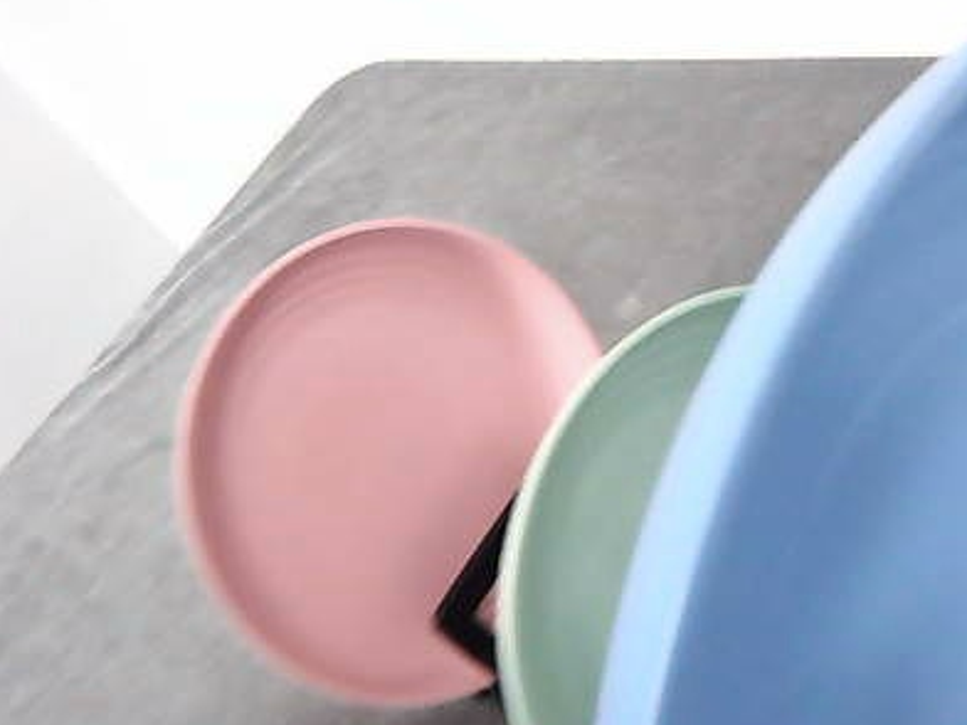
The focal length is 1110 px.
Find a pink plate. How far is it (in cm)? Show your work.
Pixel: (371, 403)
Endpoints: (292, 672), (442, 223)
Apparent span = √((442 - 292)² + (672 - 223)²) = 473 px
Physical span ≈ 18.7 cm
Distance = focal length · physical span / apparent span = 1110 · 18.7 / 473 = 43.9 cm
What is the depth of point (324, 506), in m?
0.45
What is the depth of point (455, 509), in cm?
48.6
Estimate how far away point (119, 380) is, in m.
0.81
